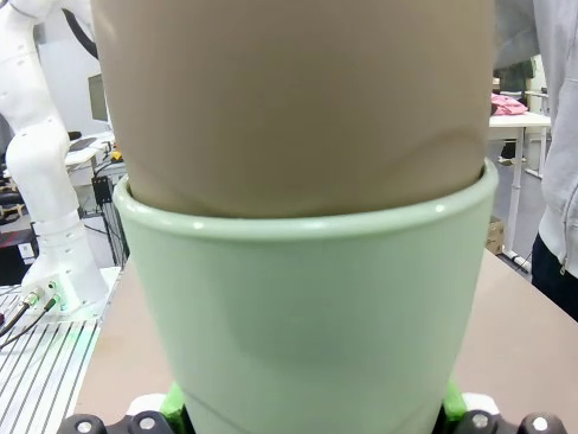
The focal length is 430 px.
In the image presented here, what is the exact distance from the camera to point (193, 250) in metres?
0.064

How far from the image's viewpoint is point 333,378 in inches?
2.77

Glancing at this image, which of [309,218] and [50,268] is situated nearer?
[309,218]

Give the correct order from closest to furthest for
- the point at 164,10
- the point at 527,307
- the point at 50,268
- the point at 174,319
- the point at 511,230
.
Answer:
the point at 164,10
the point at 174,319
the point at 527,307
the point at 50,268
the point at 511,230

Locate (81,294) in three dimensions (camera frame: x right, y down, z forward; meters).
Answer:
(-0.450, 0.165, 0.839)

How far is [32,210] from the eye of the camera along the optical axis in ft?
2.520

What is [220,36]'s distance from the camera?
0.053m

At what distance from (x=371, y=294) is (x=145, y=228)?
1.48 inches

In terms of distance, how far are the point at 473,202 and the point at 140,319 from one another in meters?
0.568

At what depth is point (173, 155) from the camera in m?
0.062

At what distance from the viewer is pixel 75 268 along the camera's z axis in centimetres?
83.3

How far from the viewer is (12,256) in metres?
2.006

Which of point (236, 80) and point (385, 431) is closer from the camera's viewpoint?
point (236, 80)

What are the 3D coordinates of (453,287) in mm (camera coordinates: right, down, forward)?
(29, 12, 71)

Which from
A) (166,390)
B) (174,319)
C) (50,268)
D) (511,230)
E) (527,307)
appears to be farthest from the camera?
(511,230)

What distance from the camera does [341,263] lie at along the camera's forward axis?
0.061m

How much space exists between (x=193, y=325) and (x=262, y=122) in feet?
0.122

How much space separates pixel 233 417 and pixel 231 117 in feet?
0.192

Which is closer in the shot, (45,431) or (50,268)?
(45,431)

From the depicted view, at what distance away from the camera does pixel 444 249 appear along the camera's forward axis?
0.065 metres

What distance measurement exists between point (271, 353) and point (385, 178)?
0.111 ft

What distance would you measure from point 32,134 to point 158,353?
51.0cm

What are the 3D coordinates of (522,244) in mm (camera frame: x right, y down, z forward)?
(1611, 179, 2635)
